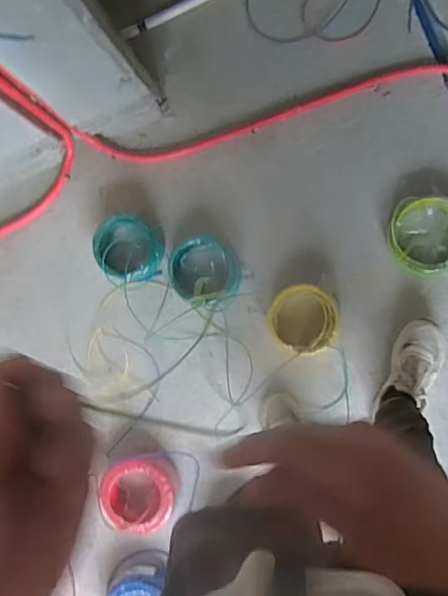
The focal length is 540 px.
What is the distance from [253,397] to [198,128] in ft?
2.383

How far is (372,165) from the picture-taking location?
53.91 inches

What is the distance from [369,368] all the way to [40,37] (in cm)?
101.6

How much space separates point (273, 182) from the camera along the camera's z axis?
138.2 cm

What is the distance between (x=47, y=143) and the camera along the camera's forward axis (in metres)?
1.384

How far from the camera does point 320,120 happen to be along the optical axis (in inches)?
54.53

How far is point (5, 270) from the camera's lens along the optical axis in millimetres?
1508

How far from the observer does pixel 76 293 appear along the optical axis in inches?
58.97

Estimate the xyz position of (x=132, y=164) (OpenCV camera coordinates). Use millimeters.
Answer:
(-247, -360, 1458)

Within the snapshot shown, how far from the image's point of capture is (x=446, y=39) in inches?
53.51

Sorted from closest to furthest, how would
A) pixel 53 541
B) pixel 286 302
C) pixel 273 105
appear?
pixel 53 541 < pixel 286 302 < pixel 273 105

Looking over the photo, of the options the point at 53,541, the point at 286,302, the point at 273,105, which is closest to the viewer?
the point at 53,541

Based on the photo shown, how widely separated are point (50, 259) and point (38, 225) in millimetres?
100

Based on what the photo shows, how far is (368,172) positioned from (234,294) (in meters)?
0.455

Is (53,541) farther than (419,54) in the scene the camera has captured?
No

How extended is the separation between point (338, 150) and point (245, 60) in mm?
353

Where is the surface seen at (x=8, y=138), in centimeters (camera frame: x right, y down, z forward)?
(-51.3, -37.9, 128.3)

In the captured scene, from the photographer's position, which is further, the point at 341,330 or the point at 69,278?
the point at 69,278

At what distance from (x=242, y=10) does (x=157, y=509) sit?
129.5 cm

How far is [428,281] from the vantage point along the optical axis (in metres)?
1.328

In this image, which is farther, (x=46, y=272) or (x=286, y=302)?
(x=46, y=272)

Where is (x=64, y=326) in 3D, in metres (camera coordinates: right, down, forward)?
(-0.442, 0.080, 1.494)

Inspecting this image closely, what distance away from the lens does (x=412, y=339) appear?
124.9 centimetres
